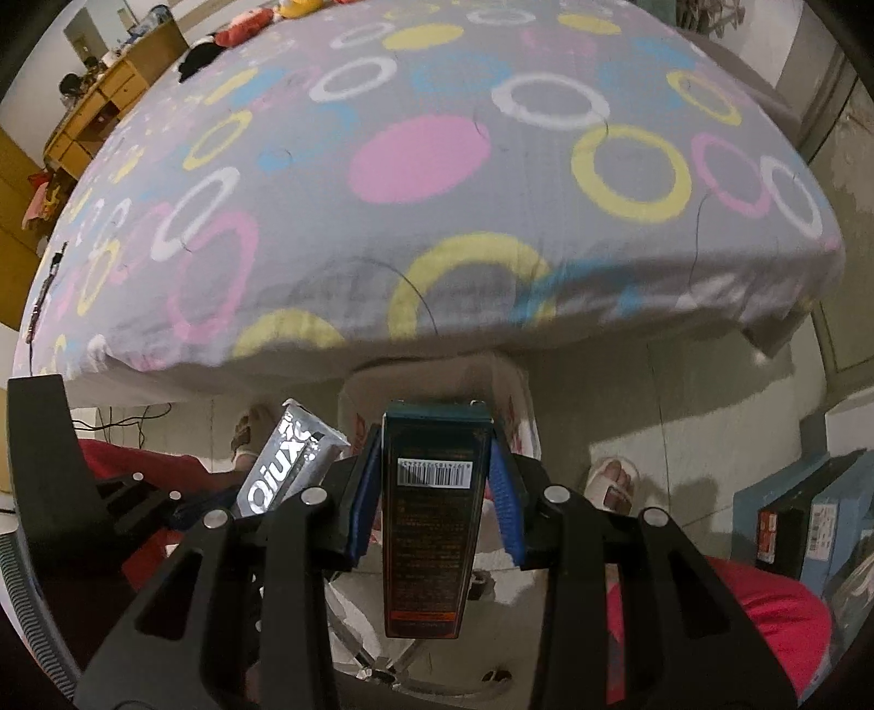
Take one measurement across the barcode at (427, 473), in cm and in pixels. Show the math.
True span: about 2.5 cm
Edge pixels: (397, 472), (471, 475)
Span in the image = sqrt((471 - 397)^2 + (475 - 472)^2) = 74 px
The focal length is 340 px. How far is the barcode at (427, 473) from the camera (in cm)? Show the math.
Depth = focal length * true span / span in the image = 340 * 2.5 / 74 = 11.5 cm
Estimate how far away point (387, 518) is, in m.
0.108
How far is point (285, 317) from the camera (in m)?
0.201
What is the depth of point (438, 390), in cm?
48.2
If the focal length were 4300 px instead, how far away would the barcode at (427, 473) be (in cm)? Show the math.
Depth = focal length * true span / span in the image = 4300 * 2.5 / 74 = 145.3 cm
